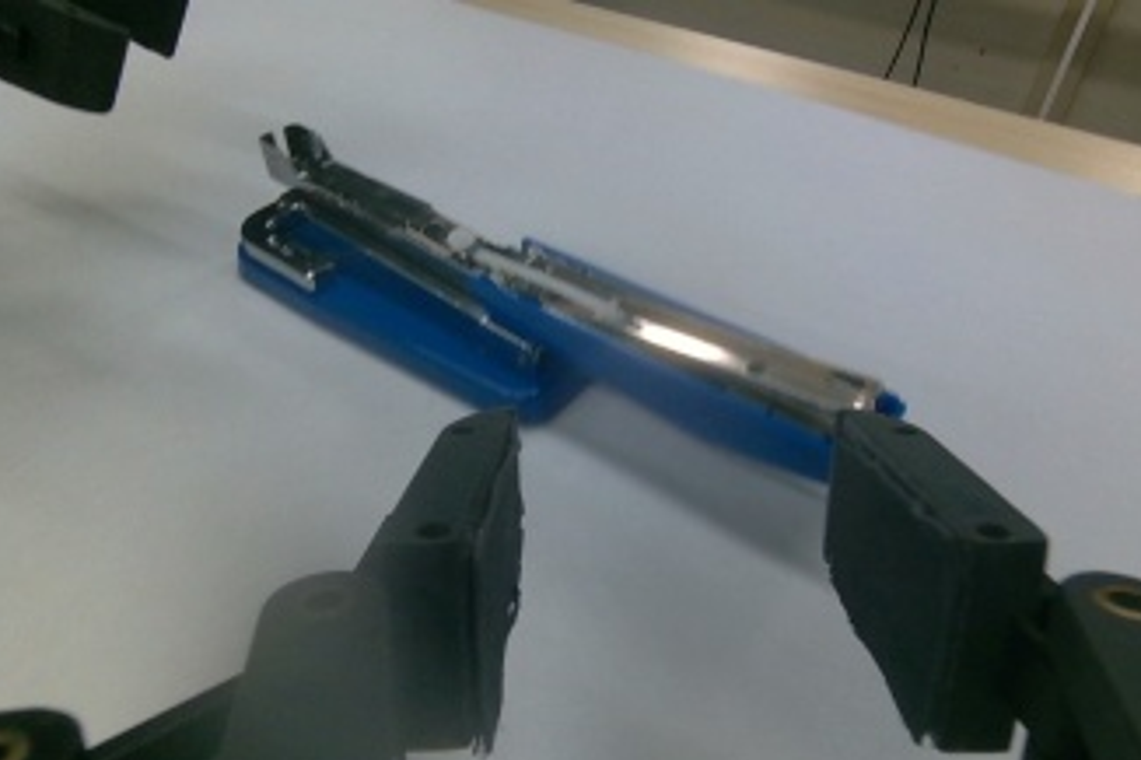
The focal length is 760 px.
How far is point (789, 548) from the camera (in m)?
0.18
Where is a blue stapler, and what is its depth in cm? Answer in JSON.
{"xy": [509, 323], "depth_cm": 20.4}
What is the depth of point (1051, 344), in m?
0.23
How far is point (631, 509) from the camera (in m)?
0.19
